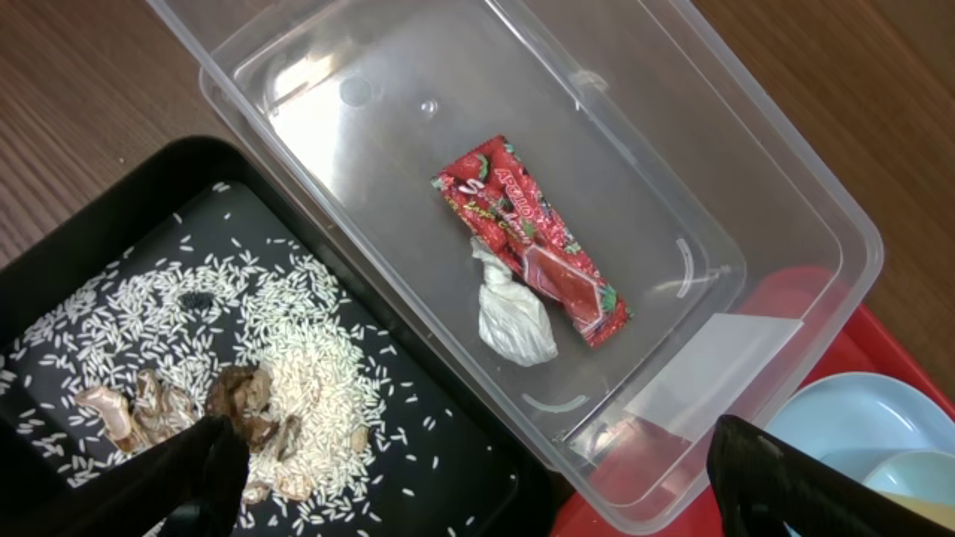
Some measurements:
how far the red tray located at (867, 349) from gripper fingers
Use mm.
365 millimeters.
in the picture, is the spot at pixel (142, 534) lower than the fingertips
Yes.
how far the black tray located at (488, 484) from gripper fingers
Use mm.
205 millimeters.
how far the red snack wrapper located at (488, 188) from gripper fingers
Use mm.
203 millimeters.
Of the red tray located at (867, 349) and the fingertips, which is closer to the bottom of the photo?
The fingertips.
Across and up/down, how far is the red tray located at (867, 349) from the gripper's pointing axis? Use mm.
Right: 273 millimeters / down: 127 millimeters.
